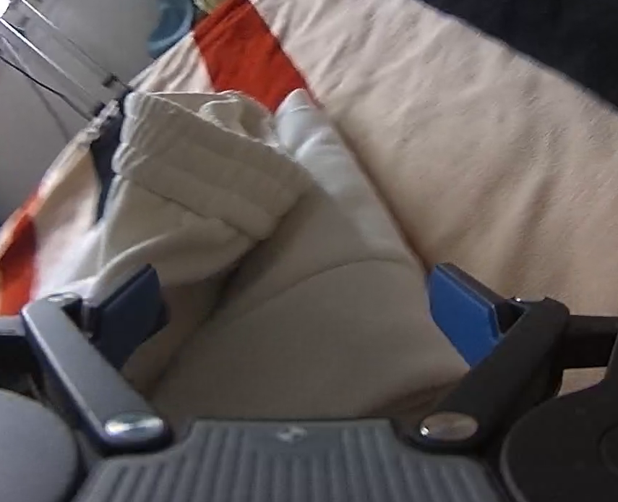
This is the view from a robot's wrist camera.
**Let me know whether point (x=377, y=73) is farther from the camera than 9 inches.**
Yes.

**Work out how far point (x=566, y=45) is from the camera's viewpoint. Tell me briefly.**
10.2 inches.

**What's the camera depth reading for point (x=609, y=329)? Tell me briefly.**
About 3.5 inches.

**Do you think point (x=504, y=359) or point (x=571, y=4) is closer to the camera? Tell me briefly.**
Should be point (x=504, y=359).

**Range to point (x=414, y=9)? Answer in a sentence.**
It's 15.4 inches away.

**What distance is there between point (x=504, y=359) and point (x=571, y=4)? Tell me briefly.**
Straight line: 11.1 inches.

